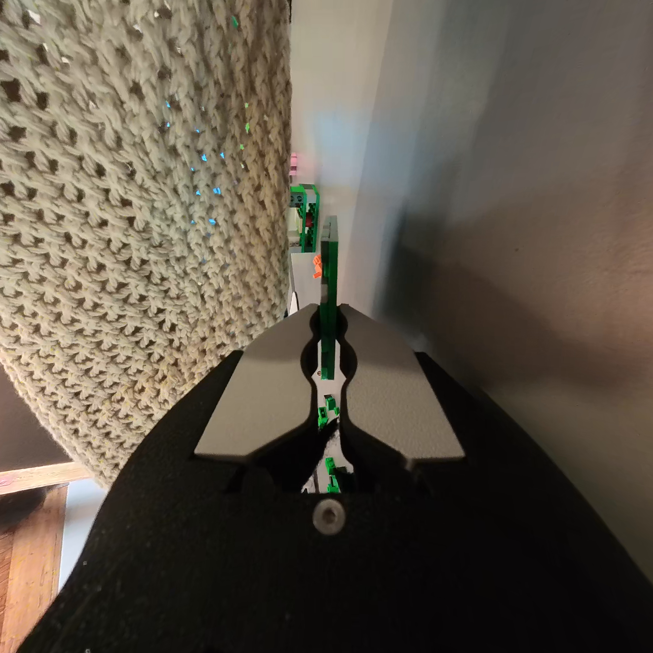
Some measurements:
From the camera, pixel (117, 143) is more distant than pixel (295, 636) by four centimetres.
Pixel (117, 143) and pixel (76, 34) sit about two centimetres from each other.
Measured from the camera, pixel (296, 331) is eleven centimetres away.
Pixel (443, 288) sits ten centimetres from the camera.
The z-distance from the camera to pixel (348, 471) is twenty-four centimetres.
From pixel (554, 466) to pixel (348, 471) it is twenty centimetres.
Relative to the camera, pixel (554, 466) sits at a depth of seven centimetres.
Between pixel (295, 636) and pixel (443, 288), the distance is ten centimetres.
